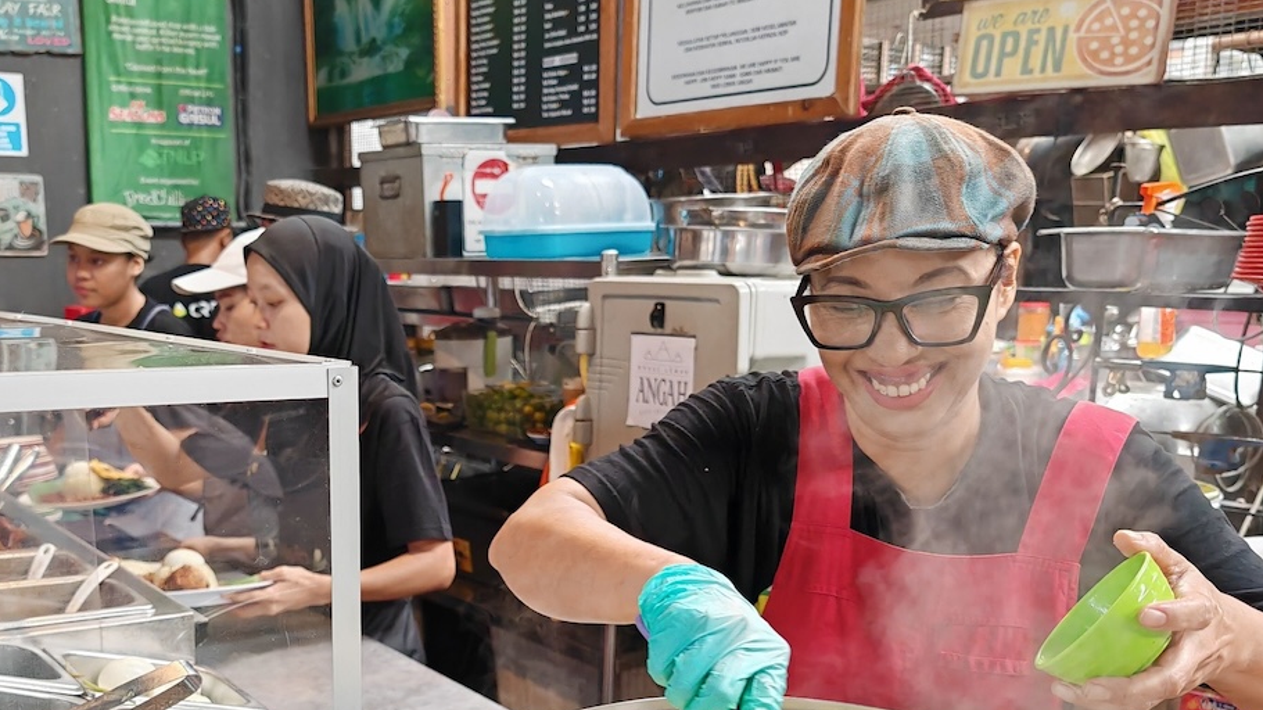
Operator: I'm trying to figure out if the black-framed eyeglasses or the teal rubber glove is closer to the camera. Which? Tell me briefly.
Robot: The teal rubber glove, I think.
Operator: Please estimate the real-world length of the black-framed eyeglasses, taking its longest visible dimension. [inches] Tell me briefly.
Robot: About 5.3 inches.
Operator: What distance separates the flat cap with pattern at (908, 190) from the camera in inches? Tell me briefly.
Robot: Approximately 44.3 inches.
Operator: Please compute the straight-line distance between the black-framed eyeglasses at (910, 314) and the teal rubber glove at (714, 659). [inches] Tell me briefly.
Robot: ~13.6 inches
